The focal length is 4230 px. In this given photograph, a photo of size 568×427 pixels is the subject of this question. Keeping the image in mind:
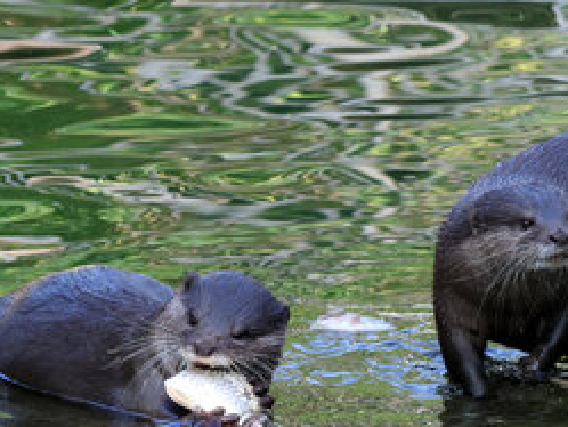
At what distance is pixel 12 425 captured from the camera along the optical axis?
11624 mm

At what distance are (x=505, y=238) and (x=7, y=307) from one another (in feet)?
5.62

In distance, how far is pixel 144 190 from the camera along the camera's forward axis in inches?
620

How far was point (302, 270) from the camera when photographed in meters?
13.6

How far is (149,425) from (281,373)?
56 cm

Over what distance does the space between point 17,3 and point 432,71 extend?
10.9 feet

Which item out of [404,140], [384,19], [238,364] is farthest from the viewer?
[384,19]

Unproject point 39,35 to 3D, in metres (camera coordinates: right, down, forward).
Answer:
(-1.18, -0.86, 20.40)

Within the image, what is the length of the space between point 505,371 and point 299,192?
3233 mm

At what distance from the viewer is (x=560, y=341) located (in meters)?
12.2

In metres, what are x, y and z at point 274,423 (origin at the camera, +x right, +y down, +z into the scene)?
(-0.02, 0.56, 11.37)

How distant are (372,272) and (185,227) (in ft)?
4.27

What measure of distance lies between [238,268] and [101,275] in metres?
1.09

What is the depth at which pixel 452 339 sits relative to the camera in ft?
39.3

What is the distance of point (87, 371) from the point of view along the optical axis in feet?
40.3

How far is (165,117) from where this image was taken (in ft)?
58.3

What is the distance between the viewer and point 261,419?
11.2 metres

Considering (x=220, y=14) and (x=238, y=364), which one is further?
(x=220, y=14)

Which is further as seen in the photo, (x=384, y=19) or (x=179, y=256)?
(x=384, y=19)

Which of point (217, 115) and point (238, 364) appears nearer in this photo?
point (238, 364)

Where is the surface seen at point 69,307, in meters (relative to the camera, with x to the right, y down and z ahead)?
(-0.63, 0.28, 12.49)

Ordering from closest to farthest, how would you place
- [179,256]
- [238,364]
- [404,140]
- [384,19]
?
1. [238,364]
2. [179,256]
3. [404,140]
4. [384,19]

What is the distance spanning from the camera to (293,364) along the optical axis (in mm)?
12236
